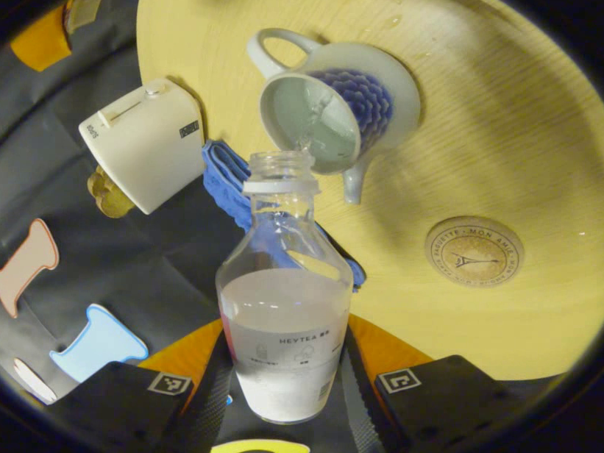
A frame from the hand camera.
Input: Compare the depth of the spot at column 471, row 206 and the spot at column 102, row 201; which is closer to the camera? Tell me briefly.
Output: The spot at column 471, row 206.
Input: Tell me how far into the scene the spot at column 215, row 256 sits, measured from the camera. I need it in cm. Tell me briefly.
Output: Close to 41.9 cm.
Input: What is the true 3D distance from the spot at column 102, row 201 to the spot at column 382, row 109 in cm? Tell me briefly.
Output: That's roughly 38.1 cm.
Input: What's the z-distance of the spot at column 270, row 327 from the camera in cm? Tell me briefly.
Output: Maybe 7.9 cm.
